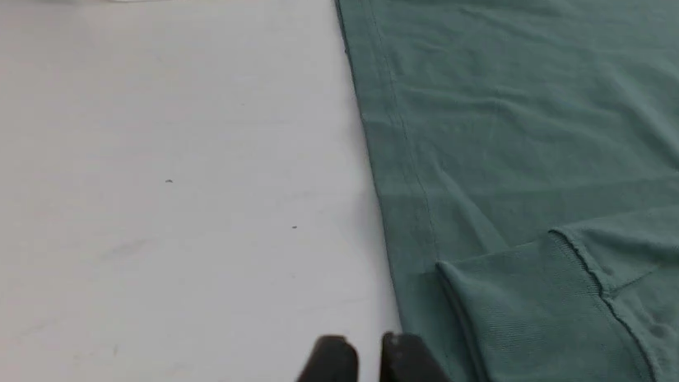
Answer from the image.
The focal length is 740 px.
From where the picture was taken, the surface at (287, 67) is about 18 inches away.
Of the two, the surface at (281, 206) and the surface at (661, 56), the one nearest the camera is the surface at (281, 206).
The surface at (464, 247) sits 13 inches from the camera.
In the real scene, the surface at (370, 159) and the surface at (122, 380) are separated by 6 inches, point to point.
